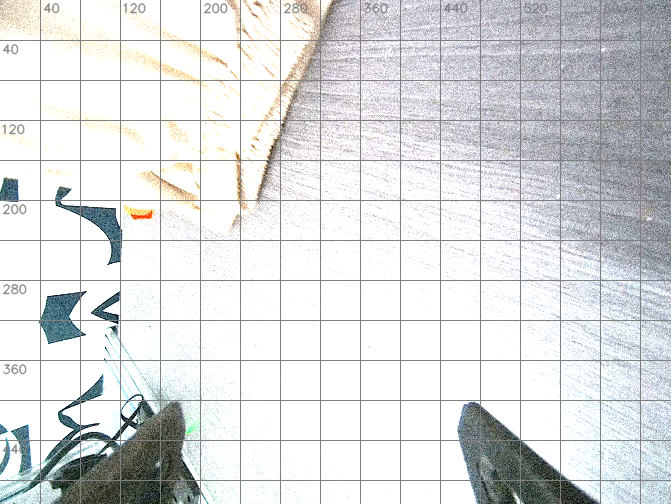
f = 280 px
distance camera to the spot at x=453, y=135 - 17 centimeters
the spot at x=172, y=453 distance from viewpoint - 8 centimeters
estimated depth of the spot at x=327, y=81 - 22 centimeters
